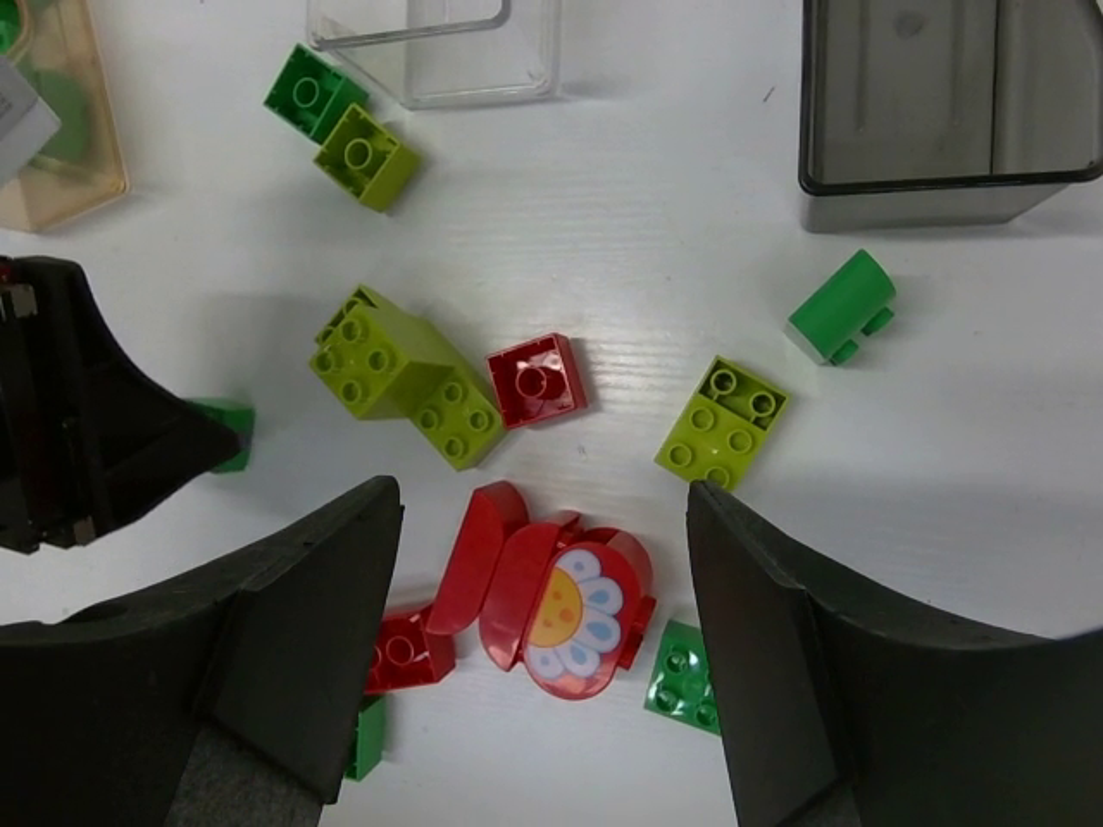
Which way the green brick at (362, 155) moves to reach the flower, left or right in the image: right.
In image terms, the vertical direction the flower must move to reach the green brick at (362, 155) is up.
